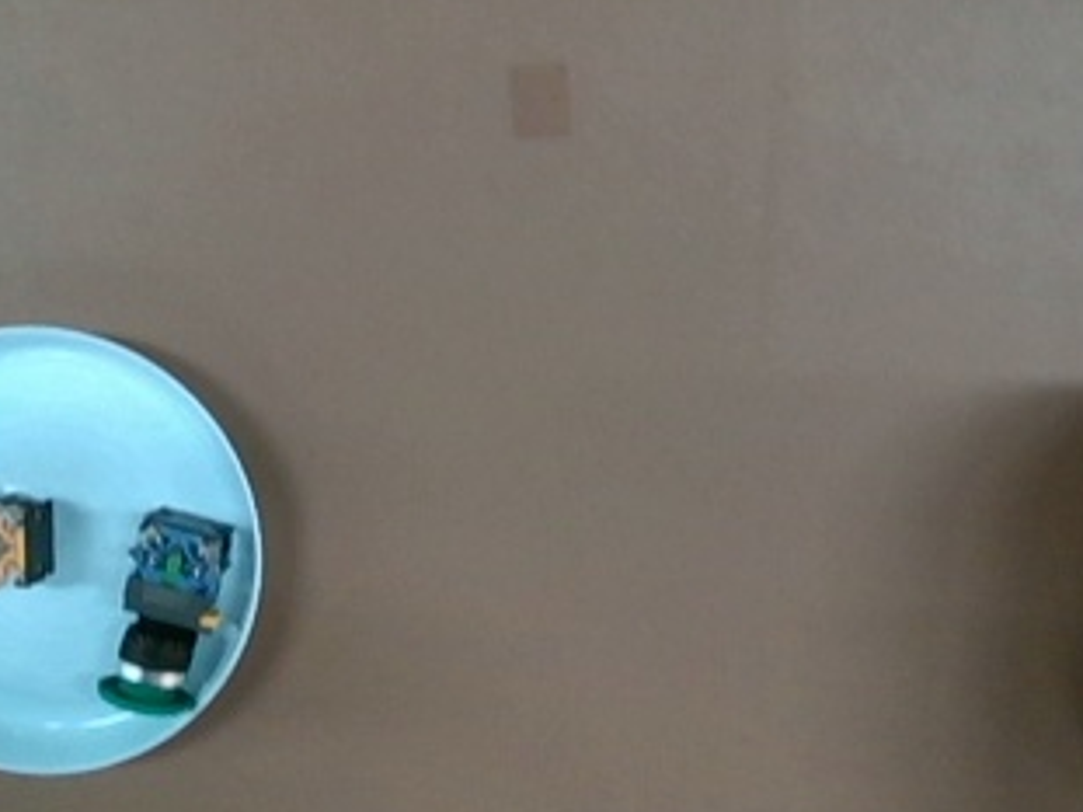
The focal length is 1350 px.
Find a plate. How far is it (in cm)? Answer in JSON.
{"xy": [50, 412], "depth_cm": 56.1}
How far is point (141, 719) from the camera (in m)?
0.558
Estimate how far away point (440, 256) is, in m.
0.552
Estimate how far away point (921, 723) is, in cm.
55.9
